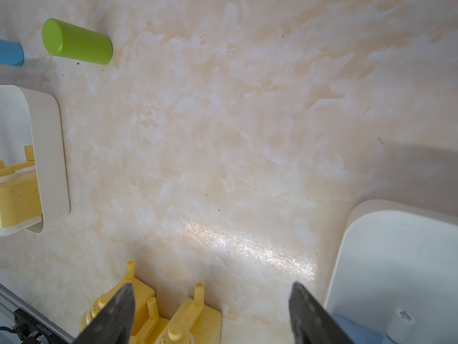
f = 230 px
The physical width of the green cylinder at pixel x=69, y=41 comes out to 3.0 centimetres.
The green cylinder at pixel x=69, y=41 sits 21.3 centimetres from the camera.
